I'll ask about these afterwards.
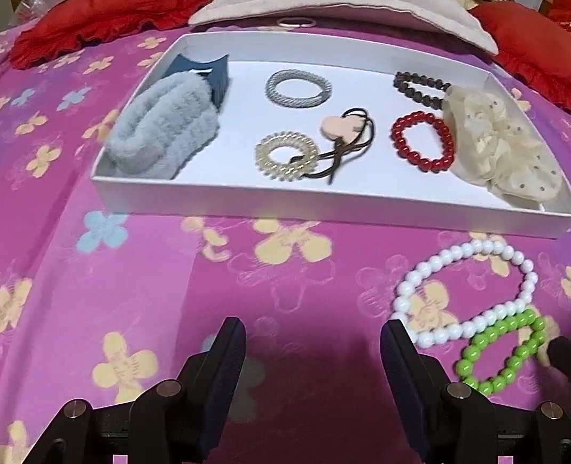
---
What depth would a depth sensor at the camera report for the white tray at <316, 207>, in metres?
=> about 0.181 m
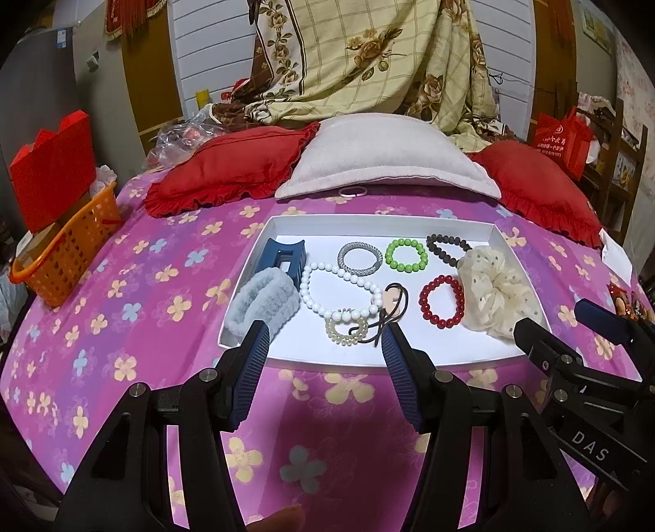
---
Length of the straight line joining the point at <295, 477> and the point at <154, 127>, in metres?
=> about 1.514 m
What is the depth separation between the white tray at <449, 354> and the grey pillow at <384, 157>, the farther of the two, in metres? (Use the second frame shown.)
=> about 0.186 m
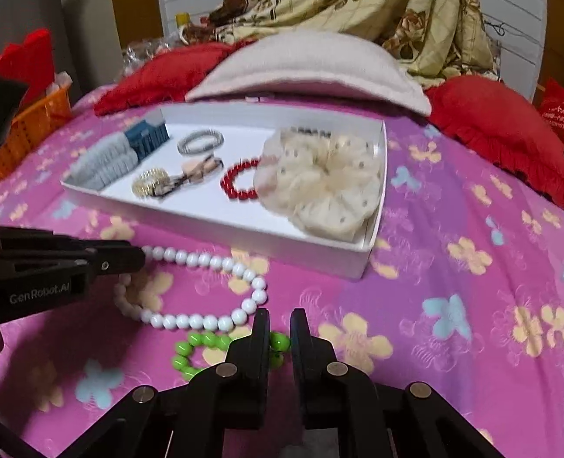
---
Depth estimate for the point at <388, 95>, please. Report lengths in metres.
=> about 0.356 m
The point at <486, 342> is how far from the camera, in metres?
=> about 0.132 m
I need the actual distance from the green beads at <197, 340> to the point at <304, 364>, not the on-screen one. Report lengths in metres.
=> about 0.087 m
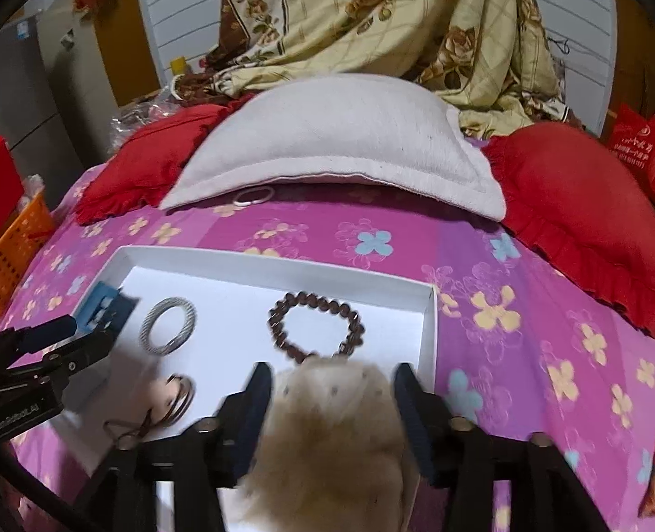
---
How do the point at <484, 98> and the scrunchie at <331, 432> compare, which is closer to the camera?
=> the scrunchie at <331, 432>
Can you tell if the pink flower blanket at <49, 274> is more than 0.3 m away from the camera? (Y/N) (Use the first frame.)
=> N
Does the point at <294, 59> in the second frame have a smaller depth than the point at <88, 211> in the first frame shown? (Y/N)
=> N
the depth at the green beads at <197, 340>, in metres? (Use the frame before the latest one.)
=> about 0.142 m
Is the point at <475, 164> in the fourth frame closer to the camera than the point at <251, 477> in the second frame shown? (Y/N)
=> N
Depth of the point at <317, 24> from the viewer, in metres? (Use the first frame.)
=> about 0.388 m
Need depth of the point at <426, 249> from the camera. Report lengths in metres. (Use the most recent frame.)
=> about 0.259 m
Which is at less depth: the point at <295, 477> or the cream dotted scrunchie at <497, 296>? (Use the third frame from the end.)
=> the point at <295, 477>
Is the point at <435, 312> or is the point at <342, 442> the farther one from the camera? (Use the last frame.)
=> the point at <435, 312>
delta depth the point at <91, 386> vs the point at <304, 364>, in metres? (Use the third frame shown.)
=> about 0.039 m
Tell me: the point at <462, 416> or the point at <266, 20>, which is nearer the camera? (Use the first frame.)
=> the point at <462, 416>
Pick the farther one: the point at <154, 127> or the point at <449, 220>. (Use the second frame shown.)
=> the point at <154, 127>
